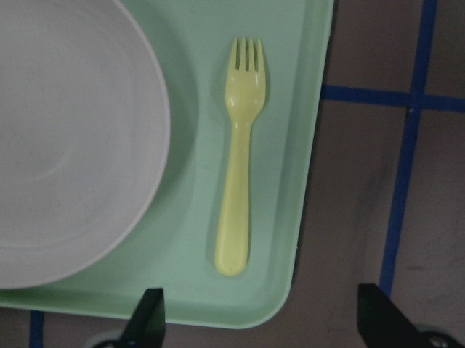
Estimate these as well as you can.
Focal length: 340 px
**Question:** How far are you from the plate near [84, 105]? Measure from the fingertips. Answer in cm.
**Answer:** It measures 15.8cm.

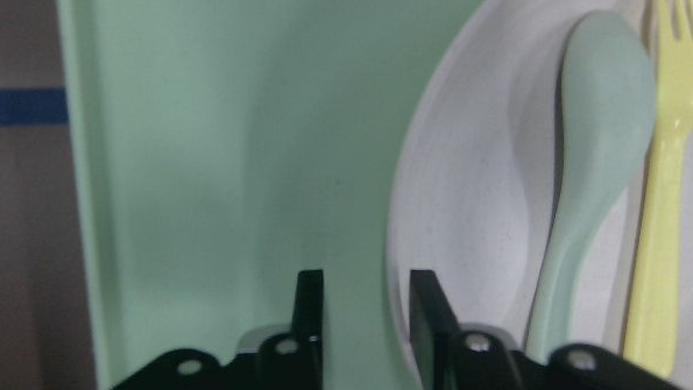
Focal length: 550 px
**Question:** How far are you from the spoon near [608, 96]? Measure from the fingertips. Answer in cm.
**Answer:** It measures 10.2cm.

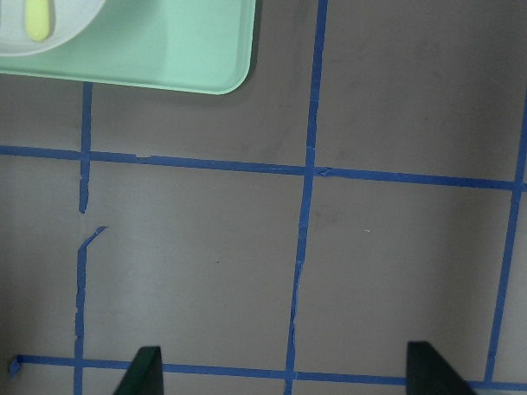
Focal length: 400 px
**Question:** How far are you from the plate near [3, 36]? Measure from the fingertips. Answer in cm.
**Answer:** It measures 44.3cm.

